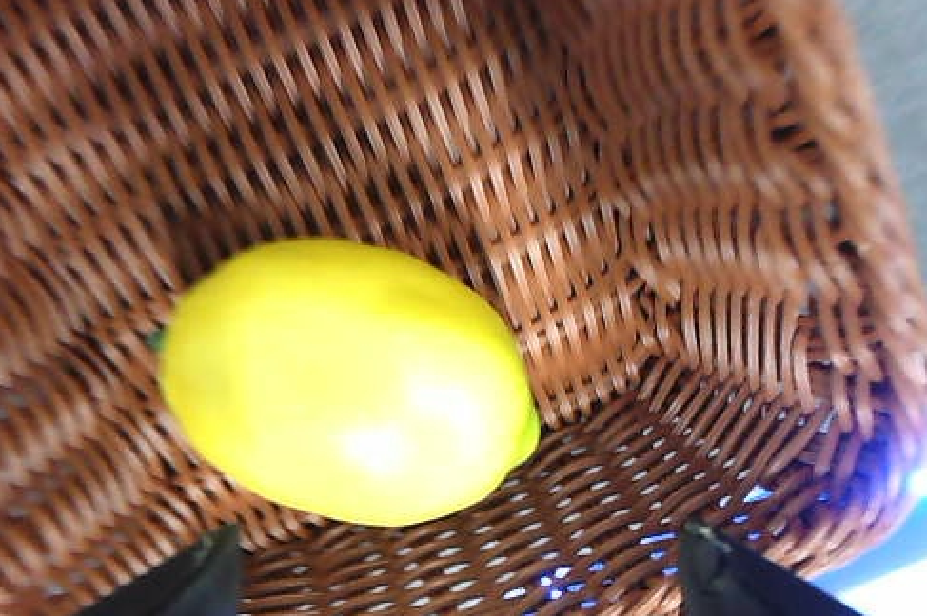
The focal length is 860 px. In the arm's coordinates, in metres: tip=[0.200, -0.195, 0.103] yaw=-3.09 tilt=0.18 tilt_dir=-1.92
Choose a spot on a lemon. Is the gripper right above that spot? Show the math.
Lemon: pixel (345, 381)
Spot straight below the gripper: (449, 473)
Offset right in the image ~ -0.019 m
Offset up in the image ~ 0.019 m
Image right, in the arm's axes = (cos(yaw), sin(yaw)) = (cos(-3.09), sin(-3.09)) = (-0.999, -0.052)
Image up, in the arm's axes = (-sin(yaw), cos(yaw)) = (0.052, -0.999)
Move = offset right * image right + offset up * image up = -0.019 * (-0.999, -0.052) + 0.019 * (0.052, -0.999) = (0.020, -0.018) m
New position = tip + move = (0.200, -0.195) + (0.020, -0.018) = (0.220, -0.213) m
Distance to move = sqrt(0.020**2 + (-0.018)**2) = 0.027 m
Lined up (within 0.02 m)? 0.027 >= 0.02, so no
